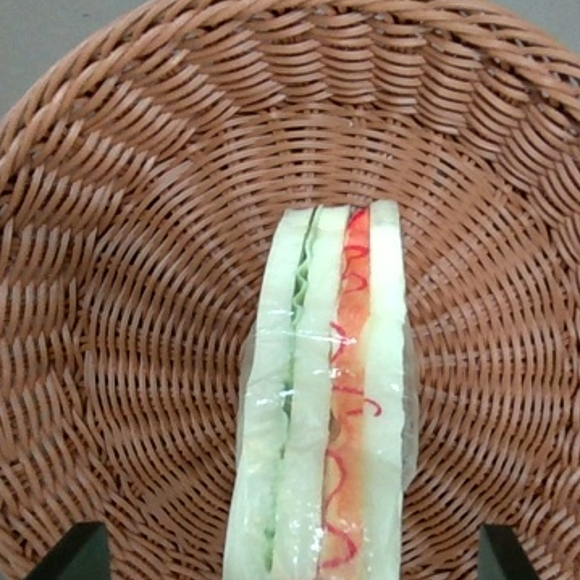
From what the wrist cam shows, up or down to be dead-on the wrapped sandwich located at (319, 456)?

up

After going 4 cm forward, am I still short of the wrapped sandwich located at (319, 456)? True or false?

false

